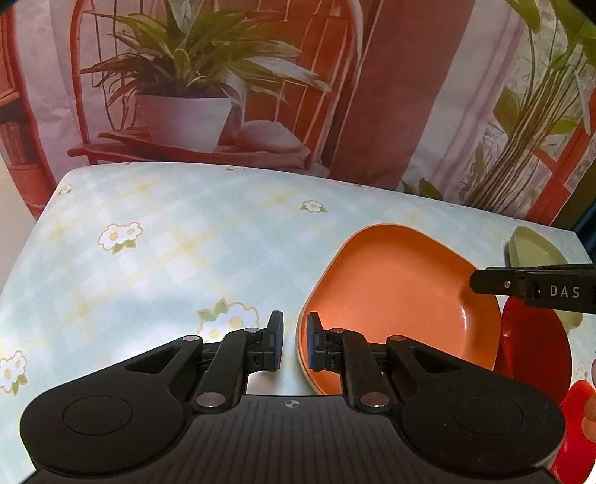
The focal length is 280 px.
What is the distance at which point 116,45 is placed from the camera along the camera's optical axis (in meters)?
0.225

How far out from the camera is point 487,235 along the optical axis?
0.291 m

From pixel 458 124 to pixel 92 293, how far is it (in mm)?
449

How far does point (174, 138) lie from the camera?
33.9 cm

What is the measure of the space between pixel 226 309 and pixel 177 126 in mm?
266

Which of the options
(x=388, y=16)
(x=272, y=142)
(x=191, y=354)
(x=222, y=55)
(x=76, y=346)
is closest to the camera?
(x=191, y=354)

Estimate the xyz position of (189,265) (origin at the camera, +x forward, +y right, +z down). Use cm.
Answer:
(21.0, -7.9, 1.7)

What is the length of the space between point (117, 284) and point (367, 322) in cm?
19.3

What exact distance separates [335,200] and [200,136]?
0.655ft

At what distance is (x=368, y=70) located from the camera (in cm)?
26.2

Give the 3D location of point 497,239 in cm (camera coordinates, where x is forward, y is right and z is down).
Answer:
(29.0, 27.9, -0.5)

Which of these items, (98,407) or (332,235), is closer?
(98,407)

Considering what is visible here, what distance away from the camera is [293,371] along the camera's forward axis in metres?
0.169

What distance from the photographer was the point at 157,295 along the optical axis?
18.8 cm

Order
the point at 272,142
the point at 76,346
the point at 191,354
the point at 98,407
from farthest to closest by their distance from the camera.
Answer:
1. the point at 272,142
2. the point at 76,346
3. the point at 191,354
4. the point at 98,407

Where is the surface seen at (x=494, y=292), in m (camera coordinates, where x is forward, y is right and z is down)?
(0.152, 0.144, 0.034)

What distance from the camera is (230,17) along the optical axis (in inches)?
8.57

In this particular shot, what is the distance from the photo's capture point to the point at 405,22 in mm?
205

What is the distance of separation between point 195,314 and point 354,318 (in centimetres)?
11.2

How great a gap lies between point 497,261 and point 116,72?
53.7 centimetres

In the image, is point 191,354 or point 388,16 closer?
point 191,354

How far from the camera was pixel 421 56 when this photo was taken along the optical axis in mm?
234

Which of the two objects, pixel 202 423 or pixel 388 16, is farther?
pixel 388 16
